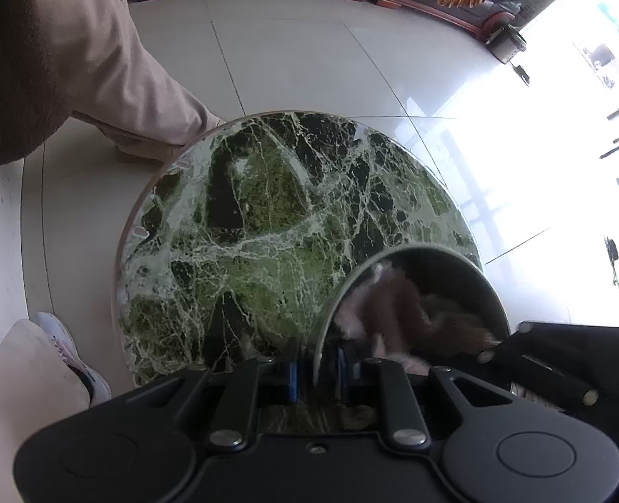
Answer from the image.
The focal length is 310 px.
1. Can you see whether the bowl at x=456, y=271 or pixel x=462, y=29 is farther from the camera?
pixel x=462, y=29
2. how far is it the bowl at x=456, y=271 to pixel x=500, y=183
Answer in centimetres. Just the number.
117.9
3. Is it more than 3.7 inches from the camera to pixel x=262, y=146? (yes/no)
Yes.
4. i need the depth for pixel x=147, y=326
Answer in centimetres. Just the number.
15.2
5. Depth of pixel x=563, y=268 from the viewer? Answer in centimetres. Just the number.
107.1
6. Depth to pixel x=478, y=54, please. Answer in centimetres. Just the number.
146.5
